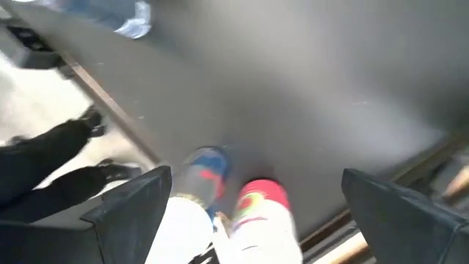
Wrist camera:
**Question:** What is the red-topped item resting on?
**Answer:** a dark grey surface

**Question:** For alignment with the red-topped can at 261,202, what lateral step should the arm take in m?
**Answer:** Right 0.016 m

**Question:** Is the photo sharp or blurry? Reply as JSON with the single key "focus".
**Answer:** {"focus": "blurry"}

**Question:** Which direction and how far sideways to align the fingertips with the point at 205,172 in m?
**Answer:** Left 0.041 m

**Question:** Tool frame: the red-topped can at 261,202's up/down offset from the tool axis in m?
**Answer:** Down 0.099 m

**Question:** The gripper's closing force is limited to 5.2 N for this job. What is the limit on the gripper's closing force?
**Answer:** 5.2 N

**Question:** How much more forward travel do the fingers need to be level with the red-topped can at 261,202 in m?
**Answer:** Approx. 0.113 m

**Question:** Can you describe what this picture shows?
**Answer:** A blurry view from a gripper with dark jaws shows a dark grey surface holding a red-topped item and a blue-topped item, with someone's dark-clothed legs beyond its edge at the left.

